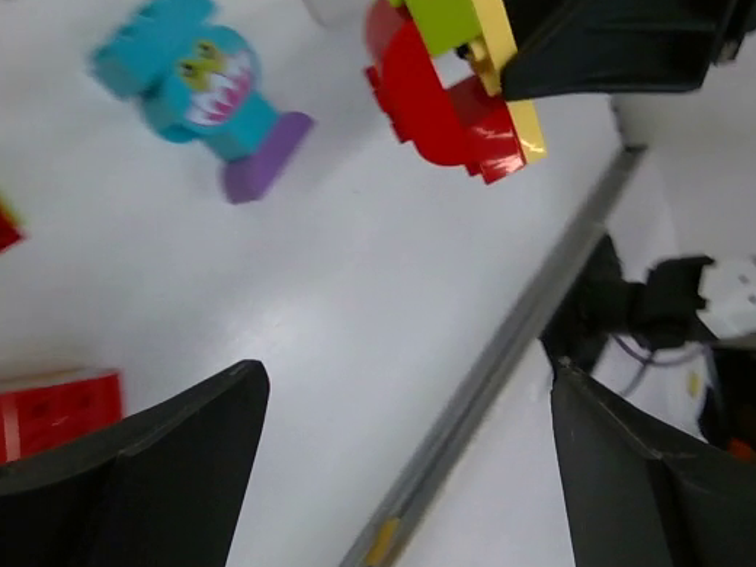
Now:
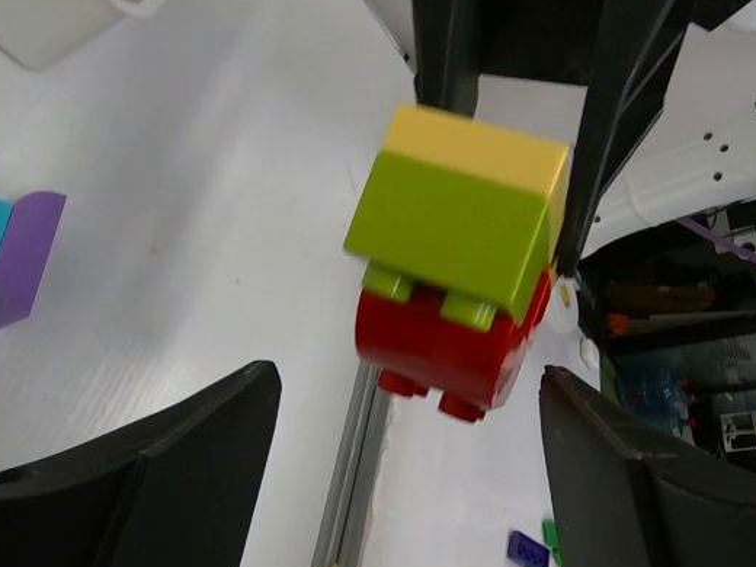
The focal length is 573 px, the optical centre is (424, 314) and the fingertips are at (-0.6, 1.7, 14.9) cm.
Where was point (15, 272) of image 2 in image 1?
[263, 165]
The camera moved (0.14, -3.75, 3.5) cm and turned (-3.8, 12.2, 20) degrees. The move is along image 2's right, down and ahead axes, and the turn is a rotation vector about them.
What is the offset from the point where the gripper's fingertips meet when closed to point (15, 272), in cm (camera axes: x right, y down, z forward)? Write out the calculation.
In image 1: (263, 165)
Lens distortion: small
Corrected for the turn = (263, 165) rotated by (3.8, -12.2, -20) degrees = (64, 202)
Disparity in y = 202 - 272 = -70 px
Pixels from centre = 202 - 314 = -112 px
Depth = (focal length * move down - pixels from centre * move ahead) / disparity = (573 * (-3.75) - (-112) * 3.5) / (-70) = (-2148.75 - (-392)) / (-70) = -1756.75 / (-70) = 25.1 cm
Right of the camera: about -18.2 cm
Down from the camera: about -1.9 cm
From the fingertips = (right, down, depth) - fingertips = (-18.2, -1.9, 25.1) - (-0.6, 1.7, 14.9) = (-17.6, -3.6, 10.2) cm
Would closing now pinch that exact spot? no
